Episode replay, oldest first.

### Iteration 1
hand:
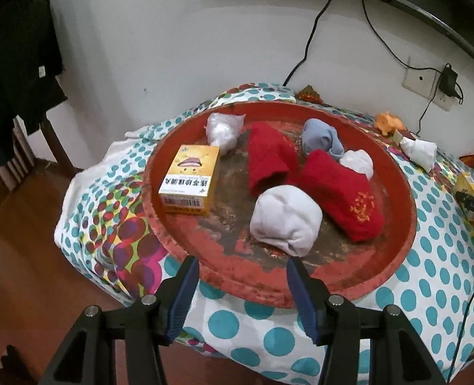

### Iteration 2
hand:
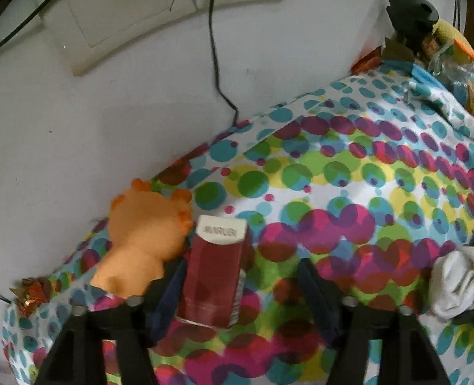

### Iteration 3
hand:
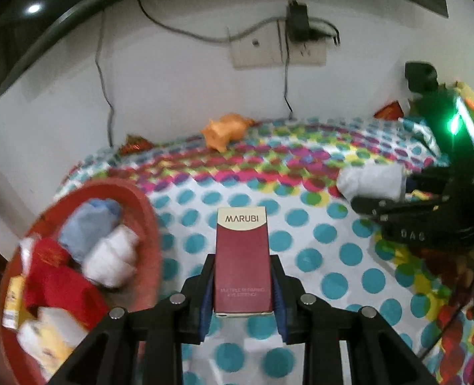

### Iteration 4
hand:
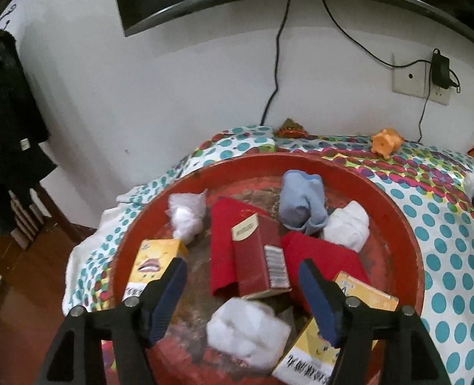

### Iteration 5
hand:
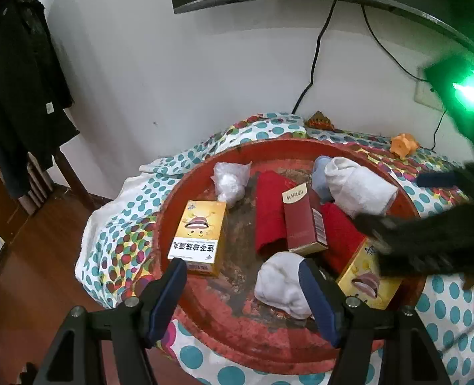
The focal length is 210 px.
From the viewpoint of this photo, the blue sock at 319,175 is two hundred fifty-three millimetres away.
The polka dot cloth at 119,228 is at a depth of four hundred seventeen millimetres.
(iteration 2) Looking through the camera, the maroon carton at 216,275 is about ninety-eight millimetres away.
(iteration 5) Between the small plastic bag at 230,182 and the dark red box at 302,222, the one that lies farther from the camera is the small plastic bag.
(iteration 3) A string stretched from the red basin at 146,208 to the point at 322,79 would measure three hundred sixty-seven millimetres.
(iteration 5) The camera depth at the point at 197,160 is five hundred thirty-eight millimetres.
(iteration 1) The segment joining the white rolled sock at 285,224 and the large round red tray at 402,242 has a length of one hundred twenty-two millimetres.
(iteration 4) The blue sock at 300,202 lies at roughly one hundred ninety millimetres from the camera.
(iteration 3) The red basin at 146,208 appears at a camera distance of one hundred ninety millimetres.
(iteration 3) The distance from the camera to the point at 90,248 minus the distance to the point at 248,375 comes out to sixty-eight millimetres.
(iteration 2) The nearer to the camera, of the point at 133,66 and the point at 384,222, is the point at 133,66.
